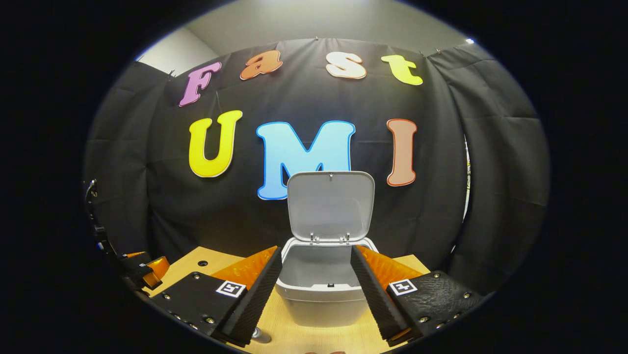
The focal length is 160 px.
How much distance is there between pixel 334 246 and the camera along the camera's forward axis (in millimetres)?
347

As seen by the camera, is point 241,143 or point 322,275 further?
point 241,143

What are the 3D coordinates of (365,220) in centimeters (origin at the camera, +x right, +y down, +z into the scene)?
(11.4, 9.8, 33.3)

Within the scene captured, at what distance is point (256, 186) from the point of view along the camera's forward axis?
0.53 m

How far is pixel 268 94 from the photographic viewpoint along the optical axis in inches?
20.24

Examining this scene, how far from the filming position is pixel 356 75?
1.667 feet

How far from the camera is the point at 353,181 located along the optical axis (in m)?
0.31

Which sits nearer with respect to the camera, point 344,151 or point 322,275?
point 322,275

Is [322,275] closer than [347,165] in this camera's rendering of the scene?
Yes

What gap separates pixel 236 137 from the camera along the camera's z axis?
20.52 inches

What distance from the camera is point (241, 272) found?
0.09 meters

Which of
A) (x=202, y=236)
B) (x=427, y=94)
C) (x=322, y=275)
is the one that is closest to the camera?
(x=322, y=275)

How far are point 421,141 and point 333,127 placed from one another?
1.207ft

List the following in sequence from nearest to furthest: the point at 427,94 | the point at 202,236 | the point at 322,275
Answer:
the point at 322,275 → the point at 427,94 → the point at 202,236

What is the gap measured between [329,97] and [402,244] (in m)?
0.75

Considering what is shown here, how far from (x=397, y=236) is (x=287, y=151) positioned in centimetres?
58.0

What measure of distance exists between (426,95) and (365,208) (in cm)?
68.3

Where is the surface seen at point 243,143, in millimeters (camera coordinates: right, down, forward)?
(-264, -161, 521)

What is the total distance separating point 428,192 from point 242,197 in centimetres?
74.5

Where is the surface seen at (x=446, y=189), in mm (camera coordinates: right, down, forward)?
(575, 36, 504)

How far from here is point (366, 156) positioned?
0.52 meters

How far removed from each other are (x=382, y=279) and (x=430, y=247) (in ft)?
2.45

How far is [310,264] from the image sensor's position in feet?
1.23
